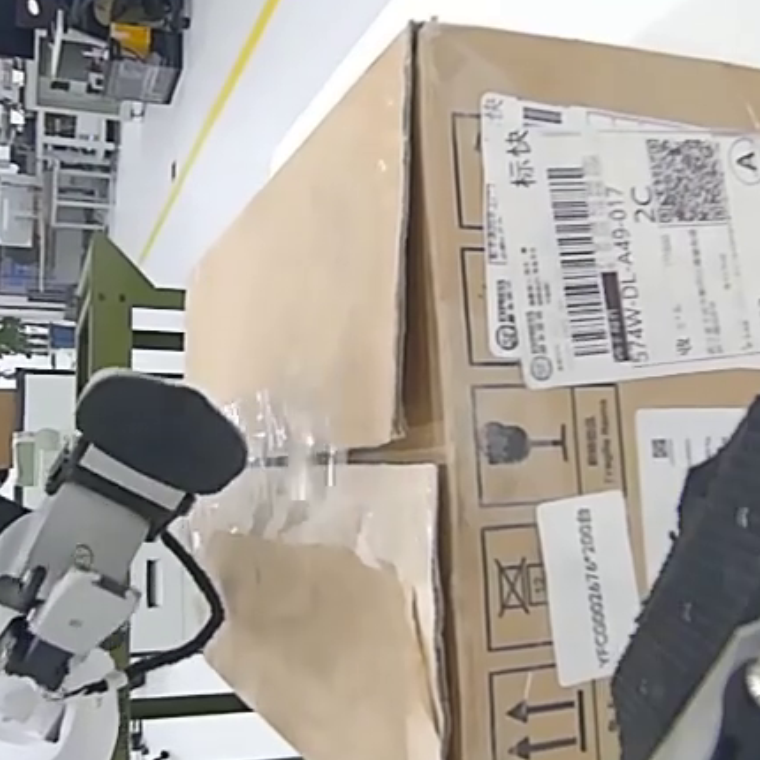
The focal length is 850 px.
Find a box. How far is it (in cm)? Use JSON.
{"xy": [672, 251], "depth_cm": 24.9}
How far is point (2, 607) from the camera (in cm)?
33.6
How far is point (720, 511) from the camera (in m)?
0.084
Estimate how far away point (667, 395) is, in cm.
24.4
